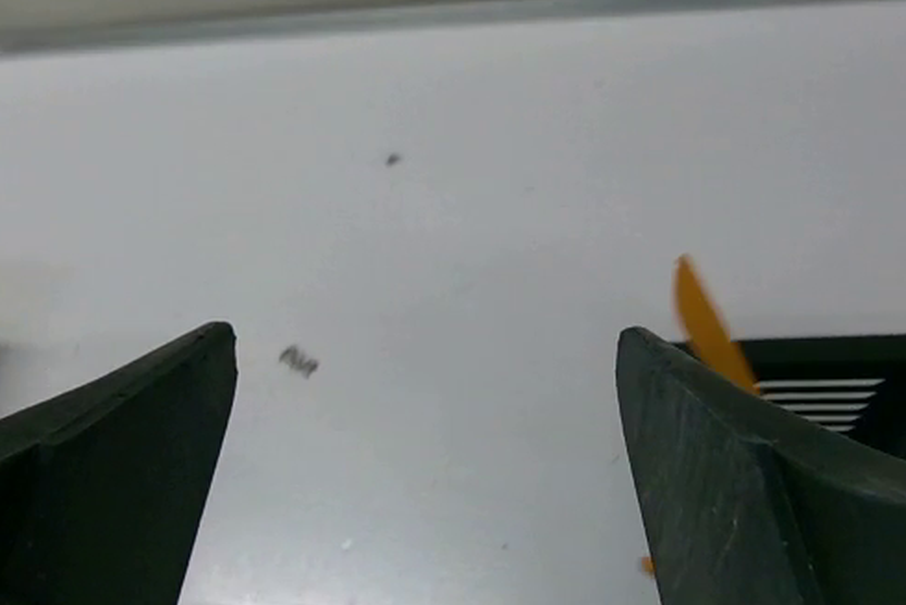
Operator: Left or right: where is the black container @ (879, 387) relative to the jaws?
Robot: right
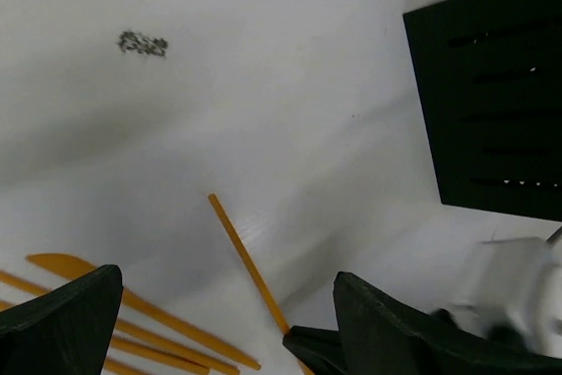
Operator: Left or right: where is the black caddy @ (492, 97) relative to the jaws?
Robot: right
